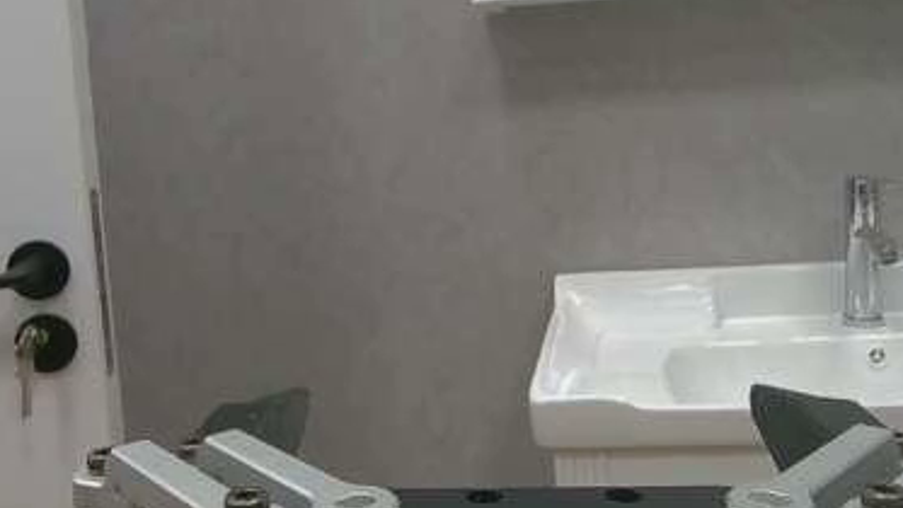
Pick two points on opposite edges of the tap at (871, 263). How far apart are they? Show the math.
True span ≈ 19.1 cm
Edge pixels: (870, 325), (873, 178)
Span in pixels = √((873 − 870)² + (325 − 178)²) = 147 px
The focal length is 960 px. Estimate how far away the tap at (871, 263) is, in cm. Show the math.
Distance from the camera = focal length × true span ÷ span in pixels = 960 × 19.1 ÷ 147 = 124.7 cm
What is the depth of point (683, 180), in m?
1.301
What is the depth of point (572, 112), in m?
1.313
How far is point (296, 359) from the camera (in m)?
1.403
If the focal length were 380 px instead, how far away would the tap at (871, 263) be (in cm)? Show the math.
Distance from the camera = focal length × true span ÷ span in pixels = 380 × 19.1 ÷ 147 = 49.4 cm
